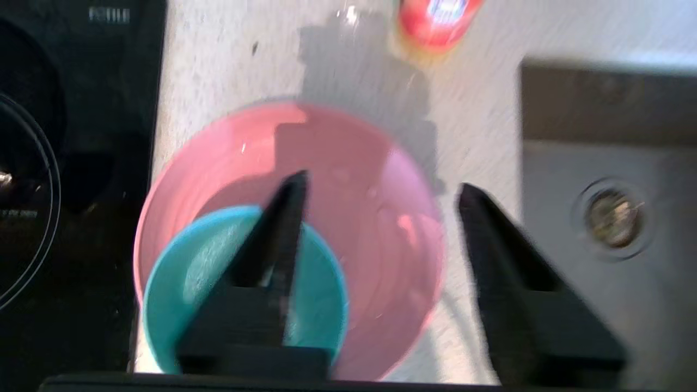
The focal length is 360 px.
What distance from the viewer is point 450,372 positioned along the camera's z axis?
0.879 feet

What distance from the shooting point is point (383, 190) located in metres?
0.271

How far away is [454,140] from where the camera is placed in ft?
0.963

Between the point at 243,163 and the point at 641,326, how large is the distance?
35.6cm

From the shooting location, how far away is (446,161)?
29.0 centimetres

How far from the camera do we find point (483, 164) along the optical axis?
11.55 inches

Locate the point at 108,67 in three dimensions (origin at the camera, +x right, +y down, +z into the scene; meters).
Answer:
(-0.187, -0.102, 0.270)

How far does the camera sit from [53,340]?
0.813 feet

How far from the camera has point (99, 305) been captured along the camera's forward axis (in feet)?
0.828

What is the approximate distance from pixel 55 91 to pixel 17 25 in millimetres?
59

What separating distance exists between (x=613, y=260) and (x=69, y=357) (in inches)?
17.09

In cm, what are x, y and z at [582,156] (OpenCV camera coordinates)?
(20.3, -3.8, 30.8)

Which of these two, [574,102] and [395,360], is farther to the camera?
[574,102]

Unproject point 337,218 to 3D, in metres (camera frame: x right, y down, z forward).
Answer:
(-0.010, 0.014, 0.273)

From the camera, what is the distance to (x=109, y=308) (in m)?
0.253

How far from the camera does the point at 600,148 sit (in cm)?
31.1

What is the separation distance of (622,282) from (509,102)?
18.2 cm

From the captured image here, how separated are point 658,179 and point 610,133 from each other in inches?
2.35

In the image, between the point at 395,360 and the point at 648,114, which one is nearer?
the point at 395,360

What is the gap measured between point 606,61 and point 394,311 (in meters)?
0.293
